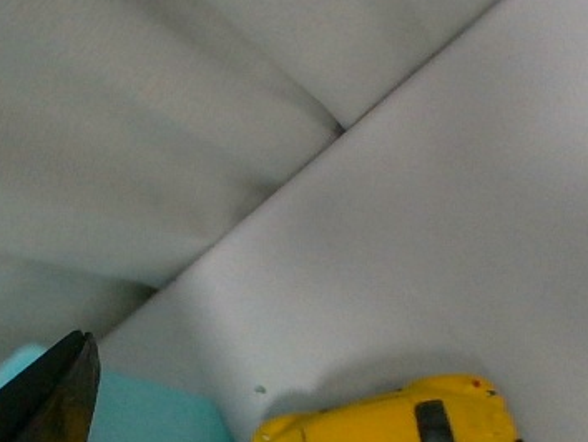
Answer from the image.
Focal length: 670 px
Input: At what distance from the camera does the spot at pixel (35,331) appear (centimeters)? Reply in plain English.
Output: In this image, the depth of the spot at pixel (35,331) is roughly 32.3 cm.
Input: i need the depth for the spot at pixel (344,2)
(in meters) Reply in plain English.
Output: In camera coordinates, the spot at pixel (344,2) has a depth of 0.233 m.
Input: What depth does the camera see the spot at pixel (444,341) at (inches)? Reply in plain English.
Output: In this image, the depth of the spot at pixel (444,341) is roughly 10.5 in.
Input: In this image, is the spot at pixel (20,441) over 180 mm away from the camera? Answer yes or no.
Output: No.
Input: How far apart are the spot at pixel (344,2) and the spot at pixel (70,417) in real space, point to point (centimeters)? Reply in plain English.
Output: The spot at pixel (344,2) and the spot at pixel (70,417) are 18.4 cm apart.
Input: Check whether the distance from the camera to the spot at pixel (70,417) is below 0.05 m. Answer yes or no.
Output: No.
